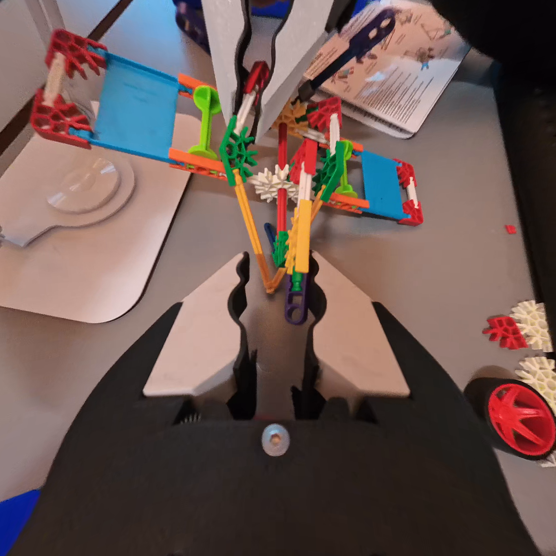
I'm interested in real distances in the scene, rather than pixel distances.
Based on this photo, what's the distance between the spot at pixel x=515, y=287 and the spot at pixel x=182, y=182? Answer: 0.302 m
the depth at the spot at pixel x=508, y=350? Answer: 0.173 m
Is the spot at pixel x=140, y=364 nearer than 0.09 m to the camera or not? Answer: yes
